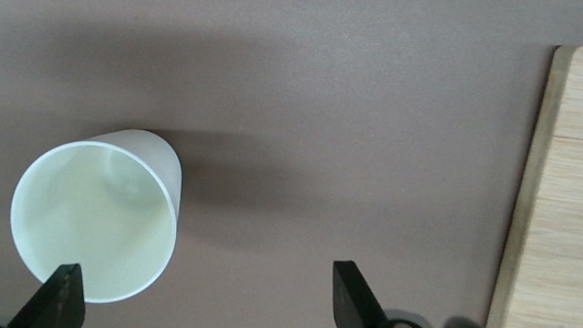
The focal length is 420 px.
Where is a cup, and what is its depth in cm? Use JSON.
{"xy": [107, 173], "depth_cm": 26.4}
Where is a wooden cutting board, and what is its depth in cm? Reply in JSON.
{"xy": [537, 297], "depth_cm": 25.6}
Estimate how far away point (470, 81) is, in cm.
24.8
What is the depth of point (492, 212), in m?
0.260
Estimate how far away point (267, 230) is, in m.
0.267
